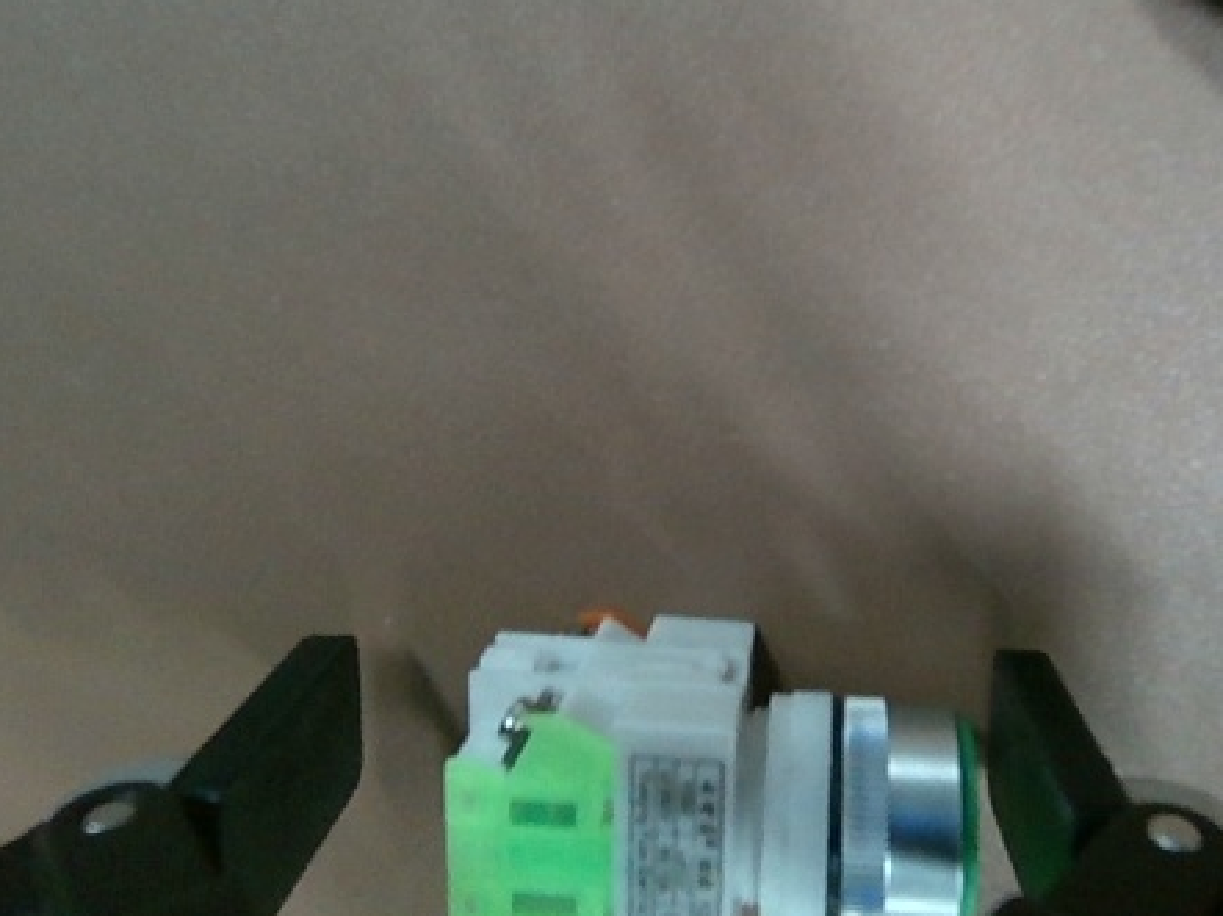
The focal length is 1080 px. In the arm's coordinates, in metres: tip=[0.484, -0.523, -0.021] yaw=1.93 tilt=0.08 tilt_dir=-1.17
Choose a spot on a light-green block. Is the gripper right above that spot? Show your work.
Light-green block: pixel (535, 842)
Going straight down, the gripper lands at: (677, 710)
Gap right in the picture ≈ -0.010 m
Gap up in the picture ≈ 0.006 m, ignoring height (the point only appears below the landing spot because of the viewpoint)
Picture right, in the arm's axes = (cos(yaw), sin(yaw)) = (cos(1.93), sin(1.93)) = (-0.352, 0.936)
Picture up, in the arm's axes = (-sin(yaw), cos(yaw)) = (-0.936, -0.352)
Move = gap right × picture right + gap up × picture up = -0.010 × (-0.352, 0.936) + 0.006 × (-0.936, -0.352) = (-0.002, -0.011) m
New position = tip + move = (0.484, -0.523) + (-0.002, -0.011) = (0.482, -0.534) m
Length of the move = √((-0.002)² + (-0.011)²) = 0.011 m
Lined up (within 0.02 m)? 0.011 < 0.02, so yes
